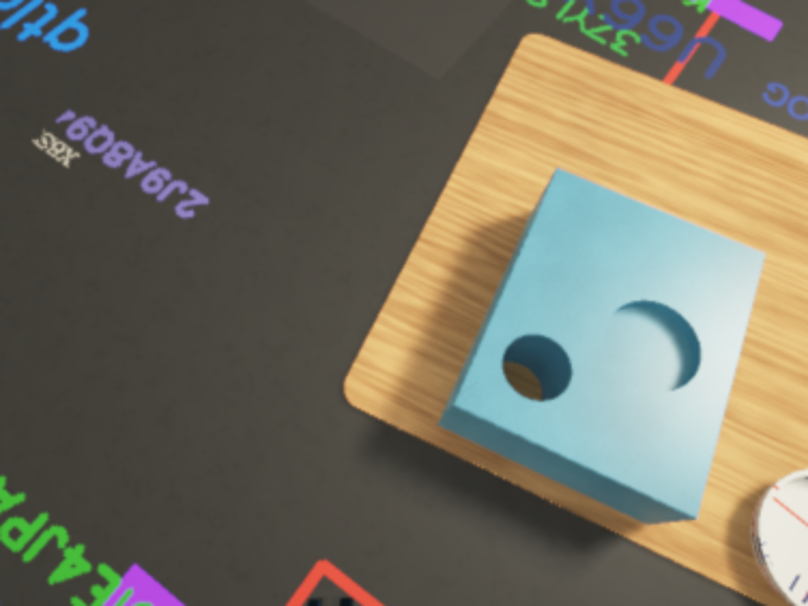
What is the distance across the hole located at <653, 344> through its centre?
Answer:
~0.035 meters.
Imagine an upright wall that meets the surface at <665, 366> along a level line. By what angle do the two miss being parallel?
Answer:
~90 degrees.
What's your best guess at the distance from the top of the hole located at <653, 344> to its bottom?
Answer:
~0.006 meters.
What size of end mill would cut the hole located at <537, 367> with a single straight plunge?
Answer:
~0.025 meters.
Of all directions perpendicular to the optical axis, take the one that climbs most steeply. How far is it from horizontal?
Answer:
~26 degrees.
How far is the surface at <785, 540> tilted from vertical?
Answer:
~90 degrees.
